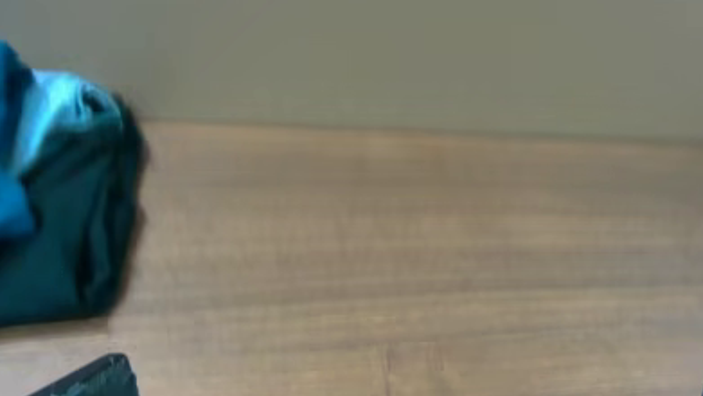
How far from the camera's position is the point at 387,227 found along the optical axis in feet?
1.636

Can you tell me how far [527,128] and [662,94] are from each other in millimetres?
157

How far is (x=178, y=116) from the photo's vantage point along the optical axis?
0.595 m

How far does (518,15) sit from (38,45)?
433mm

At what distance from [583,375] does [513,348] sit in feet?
0.168

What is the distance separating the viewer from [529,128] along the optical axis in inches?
24.90

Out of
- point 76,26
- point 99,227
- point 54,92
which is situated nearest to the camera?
point 99,227

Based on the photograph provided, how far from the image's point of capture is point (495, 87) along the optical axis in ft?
1.944

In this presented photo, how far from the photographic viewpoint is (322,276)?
449 mm

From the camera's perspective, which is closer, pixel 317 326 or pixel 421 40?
pixel 317 326

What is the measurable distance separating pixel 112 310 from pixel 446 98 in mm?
363

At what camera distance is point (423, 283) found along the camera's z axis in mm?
451

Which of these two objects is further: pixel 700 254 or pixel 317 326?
pixel 700 254

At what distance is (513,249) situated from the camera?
0.487m

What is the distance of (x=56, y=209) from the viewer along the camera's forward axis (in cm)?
41.8

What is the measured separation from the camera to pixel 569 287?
0.457 metres

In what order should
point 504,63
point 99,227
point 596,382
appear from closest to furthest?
point 596,382 < point 99,227 < point 504,63

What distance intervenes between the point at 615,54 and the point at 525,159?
0.143 metres

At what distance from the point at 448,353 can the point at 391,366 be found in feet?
0.137

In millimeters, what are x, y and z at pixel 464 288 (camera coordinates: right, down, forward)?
(89, 70, 448)

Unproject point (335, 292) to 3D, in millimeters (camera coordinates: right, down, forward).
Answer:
(-10, 69, 438)

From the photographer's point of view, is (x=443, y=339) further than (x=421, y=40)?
No

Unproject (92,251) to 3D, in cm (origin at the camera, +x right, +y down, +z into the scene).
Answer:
(-17.2, 3.5, 41.7)
